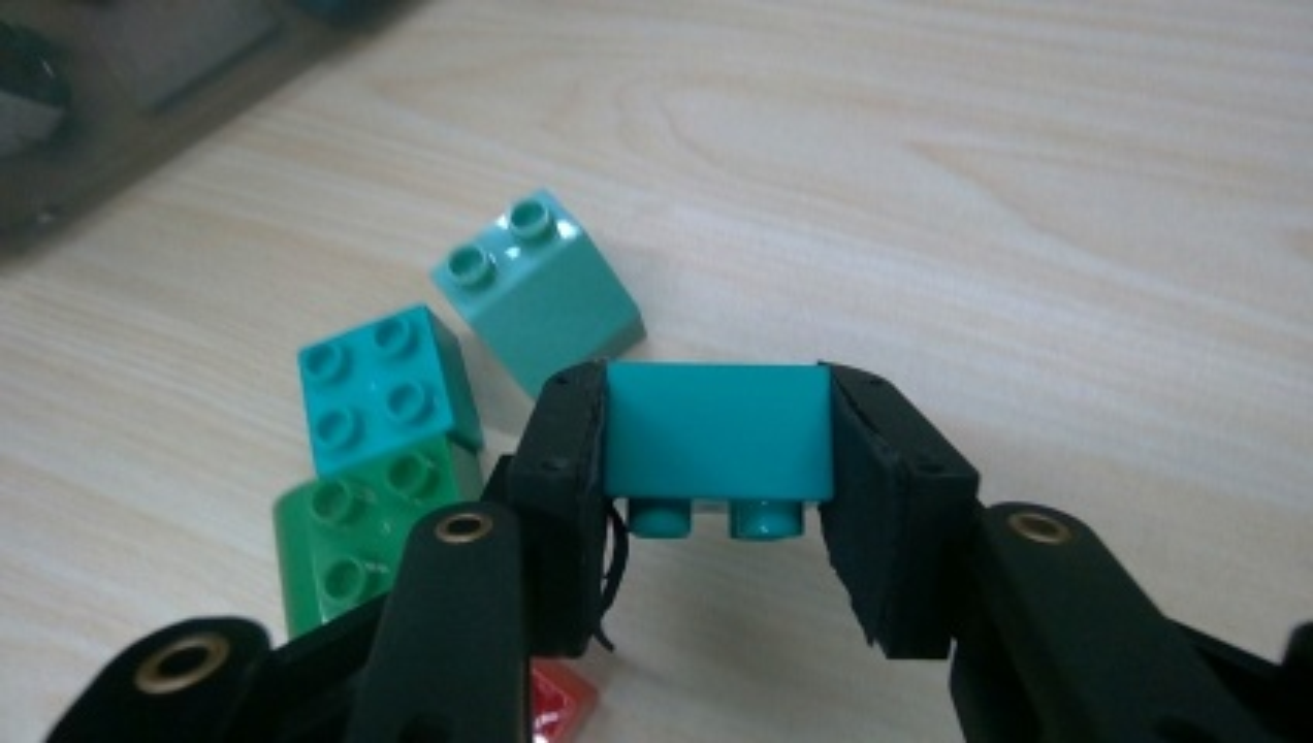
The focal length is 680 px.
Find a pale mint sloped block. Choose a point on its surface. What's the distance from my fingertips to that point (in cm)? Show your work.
Where the fingertips would meet: at (708, 410), depth ≈ 11.2 cm
Pale mint sloped block: at (537, 289), depth ≈ 14.1 cm
Forward = object depth − fingertip depth = 14.1 − 11.2 = 2.9 cm
Right of the fingertips ≈ -3.4 cm
Down from the fingertips ≈ -2.4 cm
Straight-line distance = √(forward² + right² + down²) = √(2.9² + (-3.4)² + (-2.4)²) = 5.1 cm
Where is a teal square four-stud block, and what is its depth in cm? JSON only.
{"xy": [385, 385], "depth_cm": 14.6}
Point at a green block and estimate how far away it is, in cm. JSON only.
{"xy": [354, 543], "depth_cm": 13.4}
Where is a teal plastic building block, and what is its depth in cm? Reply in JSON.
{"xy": [713, 431], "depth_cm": 9.0}
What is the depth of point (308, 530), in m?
0.137
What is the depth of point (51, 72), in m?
0.211
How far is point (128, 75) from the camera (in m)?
0.214
